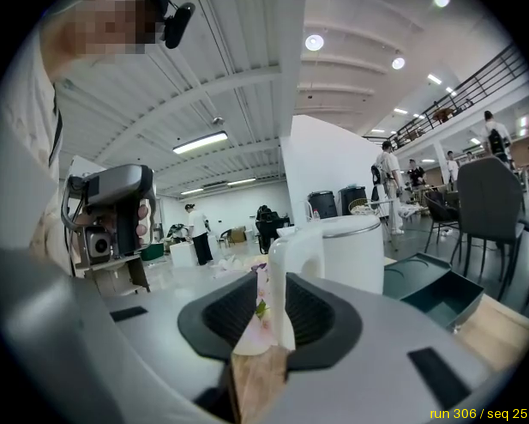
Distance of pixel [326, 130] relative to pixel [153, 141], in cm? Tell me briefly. ~425 centimetres
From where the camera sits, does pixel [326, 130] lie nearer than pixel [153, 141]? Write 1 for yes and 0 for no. 0
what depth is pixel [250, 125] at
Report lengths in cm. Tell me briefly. Approximately 241 centimetres.
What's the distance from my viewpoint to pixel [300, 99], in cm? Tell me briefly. That's 463 centimetres.
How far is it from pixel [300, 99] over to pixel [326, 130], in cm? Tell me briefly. Around 324 centimetres.
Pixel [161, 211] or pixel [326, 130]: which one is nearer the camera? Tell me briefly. Closer: pixel [326, 130]
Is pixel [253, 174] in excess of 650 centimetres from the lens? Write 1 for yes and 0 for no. 0
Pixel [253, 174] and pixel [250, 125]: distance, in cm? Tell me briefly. Roughly 249 centimetres in a straight line.
